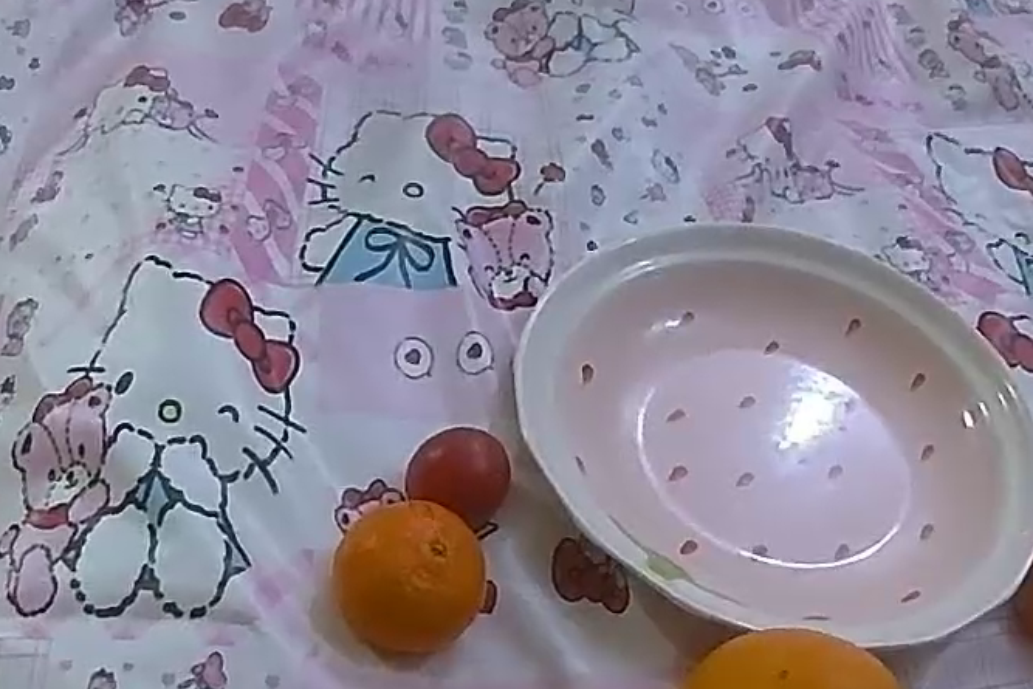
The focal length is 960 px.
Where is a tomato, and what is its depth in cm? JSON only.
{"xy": [459, 471], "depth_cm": 28.9}
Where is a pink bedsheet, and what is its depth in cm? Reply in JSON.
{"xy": [243, 178], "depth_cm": 37.7}
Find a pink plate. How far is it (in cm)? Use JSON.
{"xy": [785, 437], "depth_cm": 34.5}
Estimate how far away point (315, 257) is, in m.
0.36
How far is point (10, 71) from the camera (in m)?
0.39
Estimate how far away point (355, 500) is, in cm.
30.0
